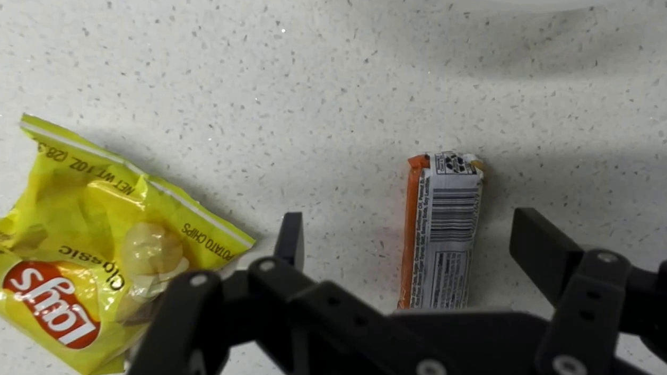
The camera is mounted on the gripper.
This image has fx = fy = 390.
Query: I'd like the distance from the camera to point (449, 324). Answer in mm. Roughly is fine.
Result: 91 millimeters
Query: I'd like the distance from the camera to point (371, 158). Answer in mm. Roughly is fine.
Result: 230 millimeters
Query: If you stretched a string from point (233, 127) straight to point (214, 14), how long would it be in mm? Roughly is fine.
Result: 60 millimeters
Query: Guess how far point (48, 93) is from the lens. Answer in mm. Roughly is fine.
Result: 218 millimeters
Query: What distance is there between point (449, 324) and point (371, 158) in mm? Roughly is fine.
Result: 148 millimeters
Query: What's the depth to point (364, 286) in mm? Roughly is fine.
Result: 261 millimeters
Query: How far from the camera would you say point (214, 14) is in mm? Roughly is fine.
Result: 203 millimeters
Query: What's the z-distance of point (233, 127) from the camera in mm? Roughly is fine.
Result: 224 millimeters
